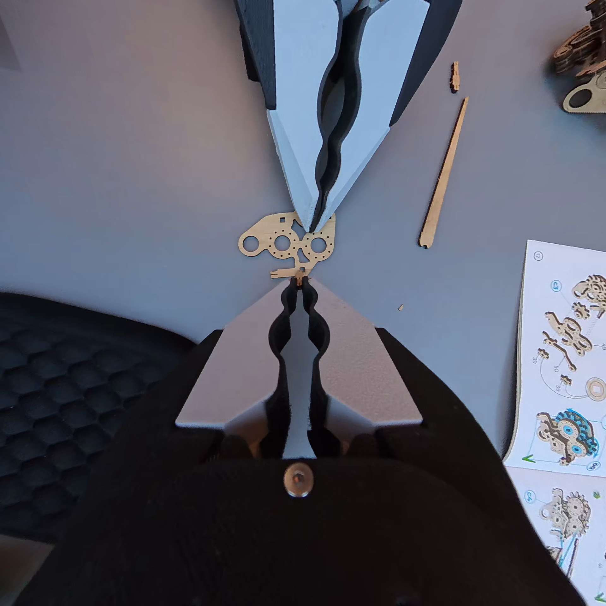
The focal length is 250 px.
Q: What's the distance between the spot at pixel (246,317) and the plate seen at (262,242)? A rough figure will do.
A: 7 centimetres.
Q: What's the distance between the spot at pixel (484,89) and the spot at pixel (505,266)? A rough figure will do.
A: 12 centimetres.
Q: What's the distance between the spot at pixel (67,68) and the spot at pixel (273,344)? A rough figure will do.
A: 22 centimetres.
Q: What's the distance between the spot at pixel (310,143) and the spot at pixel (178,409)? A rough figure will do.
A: 12 centimetres.
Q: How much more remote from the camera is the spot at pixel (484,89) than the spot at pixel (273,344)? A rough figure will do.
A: 8 centimetres.
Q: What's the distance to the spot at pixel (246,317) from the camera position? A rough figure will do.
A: 10 centimetres.
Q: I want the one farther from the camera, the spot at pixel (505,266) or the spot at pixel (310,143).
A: The spot at pixel (505,266).
